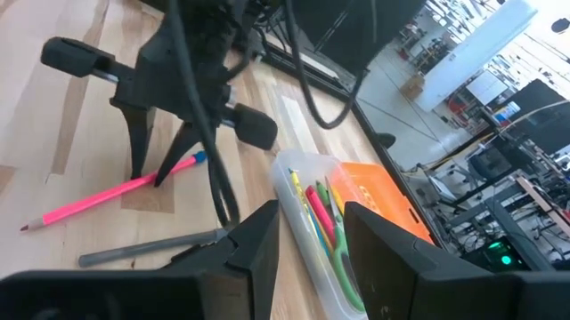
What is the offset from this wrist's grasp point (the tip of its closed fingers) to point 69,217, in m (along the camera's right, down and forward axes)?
(-0.174, 0.023, 0.108)

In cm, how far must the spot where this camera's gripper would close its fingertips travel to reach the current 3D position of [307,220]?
22.6

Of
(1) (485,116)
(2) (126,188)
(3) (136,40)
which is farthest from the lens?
(1) (485,116)

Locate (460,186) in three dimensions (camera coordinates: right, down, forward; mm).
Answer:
(2043, 276, 3344)

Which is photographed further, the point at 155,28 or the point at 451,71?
the point at 451,71

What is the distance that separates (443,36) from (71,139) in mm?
5482

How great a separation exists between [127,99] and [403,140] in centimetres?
425.3

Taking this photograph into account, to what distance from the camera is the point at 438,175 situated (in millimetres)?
3557

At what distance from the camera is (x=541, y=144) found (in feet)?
8.762

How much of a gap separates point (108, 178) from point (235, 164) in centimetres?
14.7

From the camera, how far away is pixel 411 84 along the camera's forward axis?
191.94 inches

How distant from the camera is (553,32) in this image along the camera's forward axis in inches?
154.04

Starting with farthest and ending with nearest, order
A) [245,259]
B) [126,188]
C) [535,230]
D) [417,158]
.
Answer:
1. [417,158]
2. [535,230]
3. [126,188]
4. [245,259]

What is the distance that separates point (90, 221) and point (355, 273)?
0.218 metres

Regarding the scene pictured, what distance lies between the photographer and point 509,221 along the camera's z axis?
2490mm

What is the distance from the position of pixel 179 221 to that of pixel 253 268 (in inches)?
9.14

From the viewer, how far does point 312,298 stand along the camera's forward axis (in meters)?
0.307

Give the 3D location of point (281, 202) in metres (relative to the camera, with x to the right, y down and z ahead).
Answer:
(-0.005, 0.050, 0.368)

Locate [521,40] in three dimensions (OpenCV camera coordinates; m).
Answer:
(3.430, -1.779, 4.161)

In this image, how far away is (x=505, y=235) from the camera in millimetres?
2432

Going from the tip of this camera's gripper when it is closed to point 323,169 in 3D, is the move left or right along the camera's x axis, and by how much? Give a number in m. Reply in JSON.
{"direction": "right", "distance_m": 0.049}

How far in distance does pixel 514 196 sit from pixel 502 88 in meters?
2.299

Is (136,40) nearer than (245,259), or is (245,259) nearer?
(245,259)

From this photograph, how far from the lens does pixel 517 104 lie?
284.1 cm

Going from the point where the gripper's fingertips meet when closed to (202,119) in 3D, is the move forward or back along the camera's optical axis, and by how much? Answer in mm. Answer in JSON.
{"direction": "forward", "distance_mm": 90}

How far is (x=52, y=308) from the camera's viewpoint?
3.6 centimetres

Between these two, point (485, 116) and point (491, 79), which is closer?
point (485, 116)
